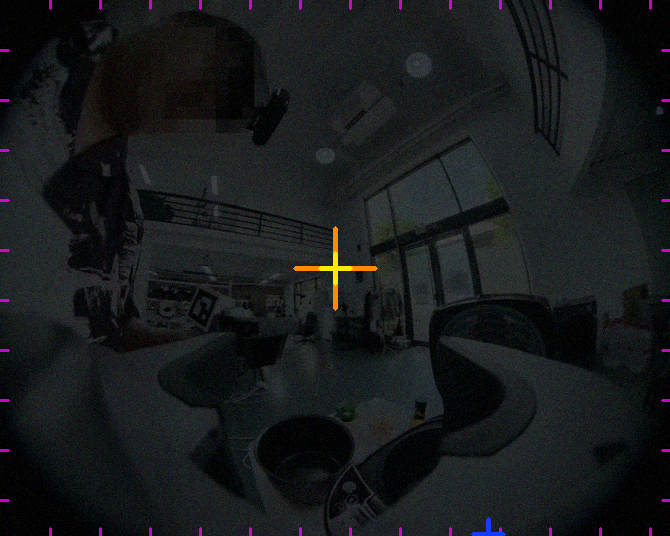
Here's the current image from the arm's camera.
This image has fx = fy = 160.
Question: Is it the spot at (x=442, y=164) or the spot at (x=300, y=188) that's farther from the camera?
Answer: The spot at (x=300, y=188)

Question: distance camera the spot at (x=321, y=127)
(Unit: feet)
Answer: 11.6ft

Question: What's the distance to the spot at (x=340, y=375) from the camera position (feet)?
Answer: 7.2ft

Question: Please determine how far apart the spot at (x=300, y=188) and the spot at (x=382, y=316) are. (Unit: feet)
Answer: 15.5ft

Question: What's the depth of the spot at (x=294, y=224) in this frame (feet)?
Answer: 15.9ft

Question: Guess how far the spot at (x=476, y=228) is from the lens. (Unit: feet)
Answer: 8.0ft

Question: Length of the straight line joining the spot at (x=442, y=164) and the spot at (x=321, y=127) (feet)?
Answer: 10.8ft

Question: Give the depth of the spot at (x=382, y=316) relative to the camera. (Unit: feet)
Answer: 10.6ft

